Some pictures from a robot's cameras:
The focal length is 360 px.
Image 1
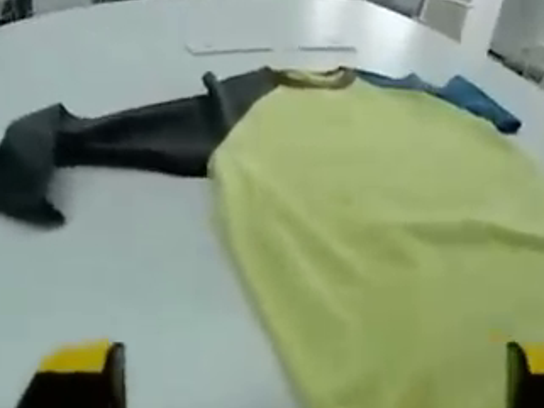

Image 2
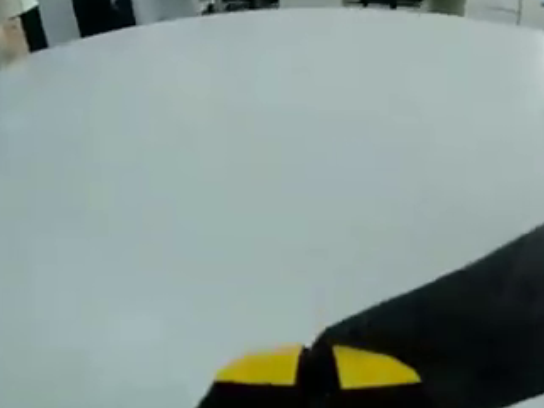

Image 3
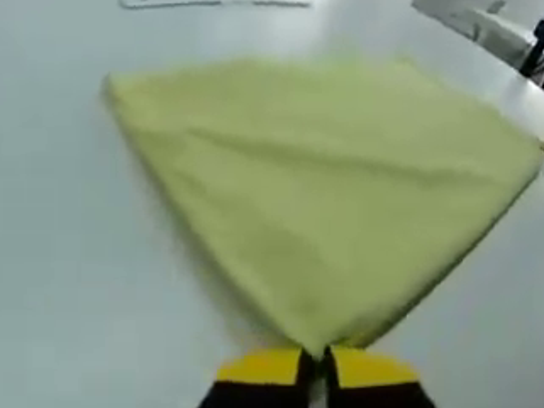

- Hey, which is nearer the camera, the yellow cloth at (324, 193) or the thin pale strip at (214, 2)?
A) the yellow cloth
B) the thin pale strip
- A
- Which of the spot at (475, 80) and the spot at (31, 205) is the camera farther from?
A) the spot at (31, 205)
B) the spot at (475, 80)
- B
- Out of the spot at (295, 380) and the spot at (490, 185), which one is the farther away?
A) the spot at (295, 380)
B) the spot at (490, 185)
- B
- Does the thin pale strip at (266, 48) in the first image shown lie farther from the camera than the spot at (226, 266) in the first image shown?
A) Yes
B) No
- A
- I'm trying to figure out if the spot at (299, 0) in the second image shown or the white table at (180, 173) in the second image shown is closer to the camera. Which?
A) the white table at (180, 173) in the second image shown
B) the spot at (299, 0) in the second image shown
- A
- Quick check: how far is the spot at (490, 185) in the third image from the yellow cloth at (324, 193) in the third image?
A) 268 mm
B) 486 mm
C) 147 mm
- C
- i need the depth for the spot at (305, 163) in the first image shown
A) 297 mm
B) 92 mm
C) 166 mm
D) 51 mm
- A
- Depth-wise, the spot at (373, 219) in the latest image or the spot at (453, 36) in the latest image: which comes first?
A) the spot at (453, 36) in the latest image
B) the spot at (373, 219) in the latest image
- B
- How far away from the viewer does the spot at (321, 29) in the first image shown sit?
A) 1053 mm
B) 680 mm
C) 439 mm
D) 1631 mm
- B
